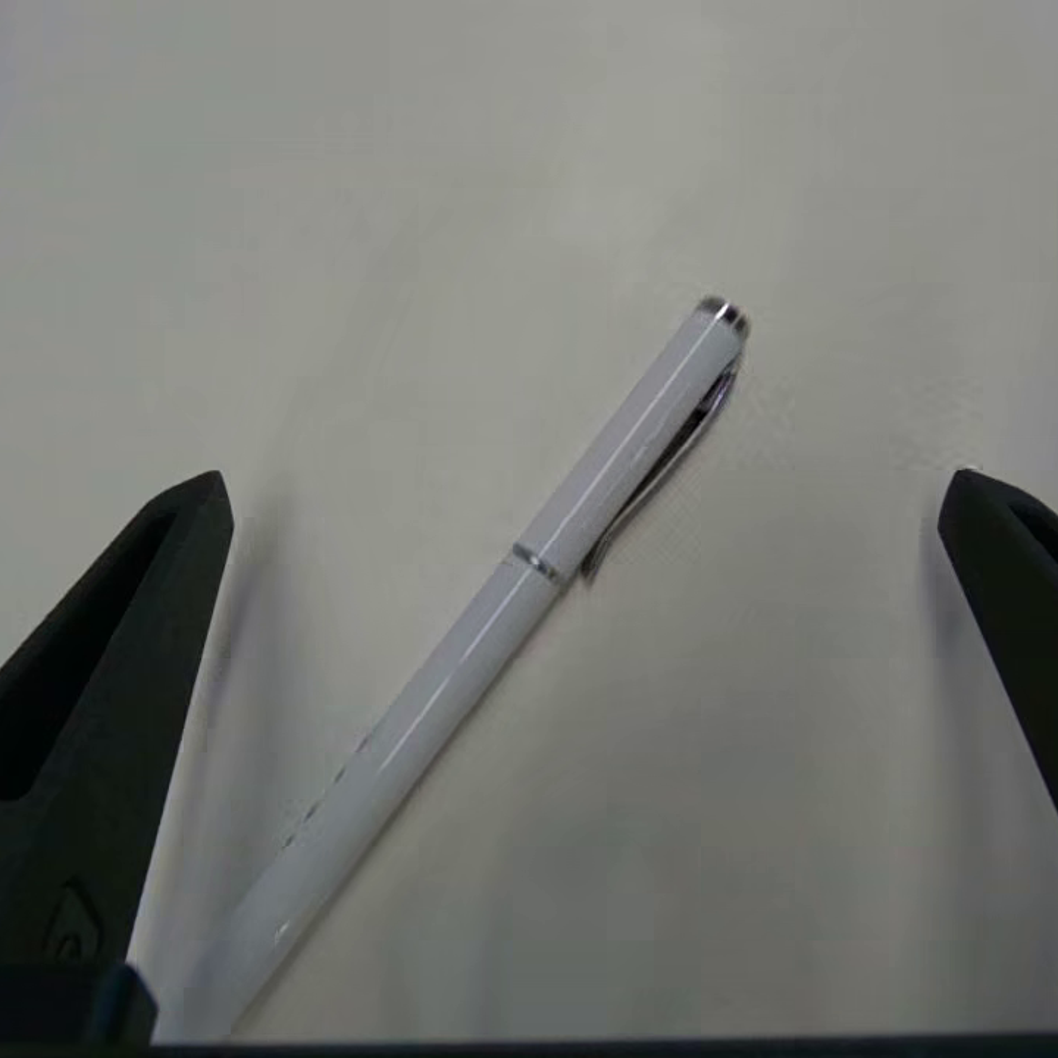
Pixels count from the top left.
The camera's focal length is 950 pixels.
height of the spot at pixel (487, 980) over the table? 0.0 cm
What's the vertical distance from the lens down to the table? 14.0 cm
